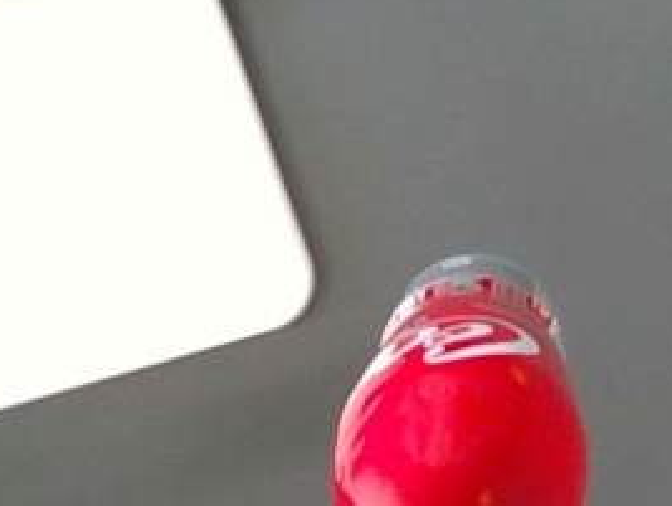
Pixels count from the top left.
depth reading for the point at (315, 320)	580 mm
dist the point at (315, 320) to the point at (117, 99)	166 mm
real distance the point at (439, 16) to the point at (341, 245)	140 mm
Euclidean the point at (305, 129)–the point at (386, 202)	61 mm
